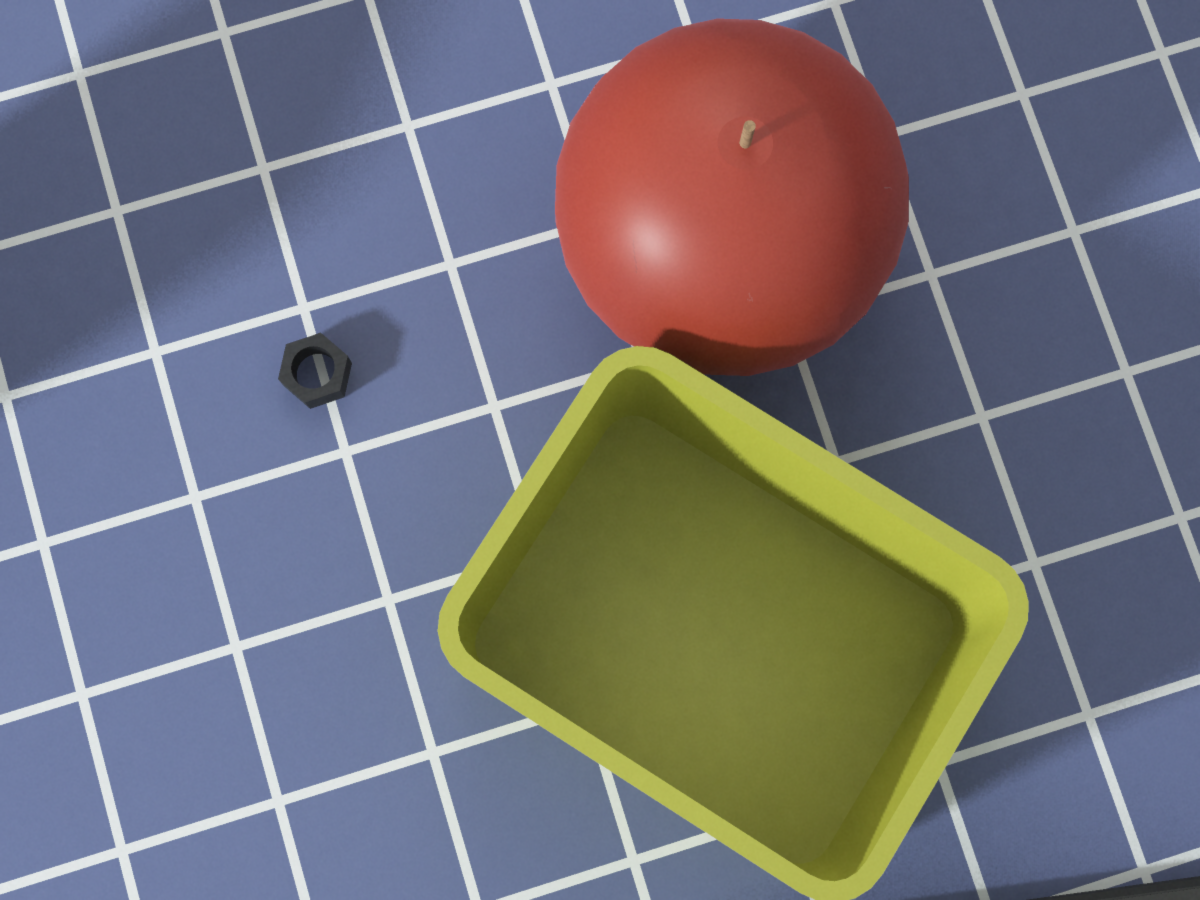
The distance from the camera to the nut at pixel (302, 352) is 433 millimetres.
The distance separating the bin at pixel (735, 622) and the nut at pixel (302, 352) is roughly 129 millimetres.
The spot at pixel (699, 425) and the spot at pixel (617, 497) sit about 36 millimetres from each other.
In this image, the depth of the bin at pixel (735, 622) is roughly 425 millimetres.
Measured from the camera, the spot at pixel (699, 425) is 406 millimetres away.
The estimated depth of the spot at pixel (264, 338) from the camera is 440 millimetres.
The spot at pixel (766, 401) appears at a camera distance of 438 millimetres.
